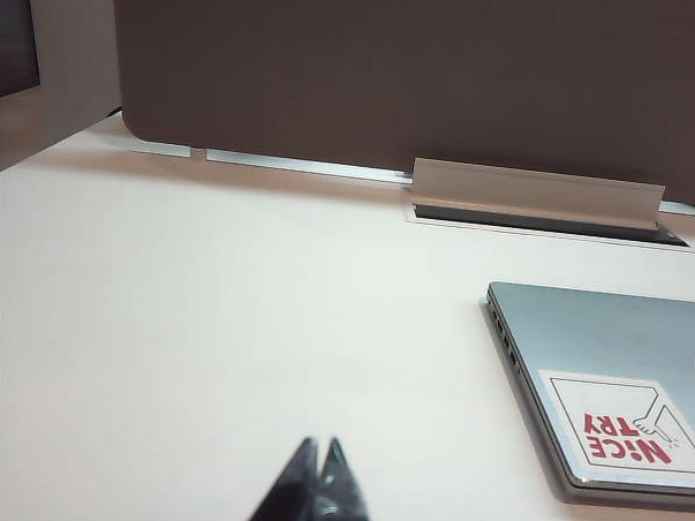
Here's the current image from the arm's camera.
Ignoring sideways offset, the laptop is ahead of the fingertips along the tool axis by 245 mm.
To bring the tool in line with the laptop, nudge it right.
